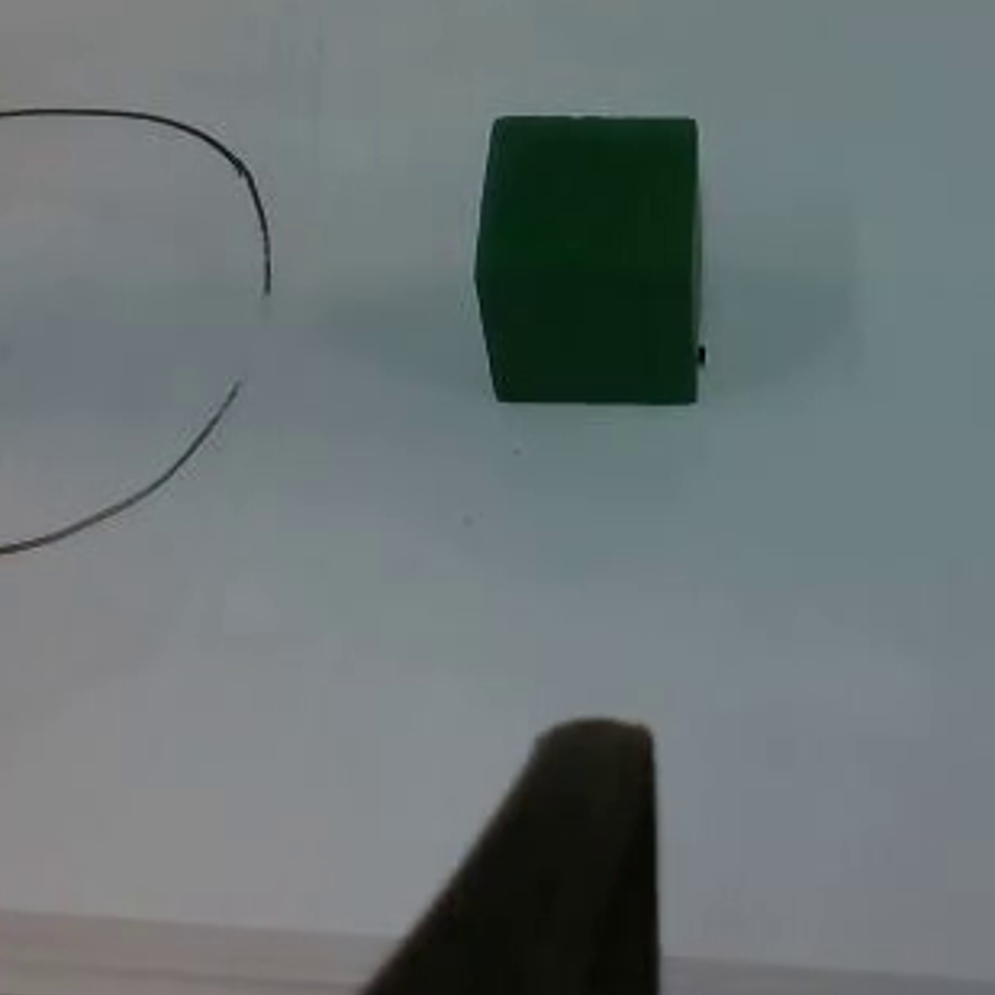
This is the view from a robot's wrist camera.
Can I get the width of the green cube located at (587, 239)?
About 4.9cm across.
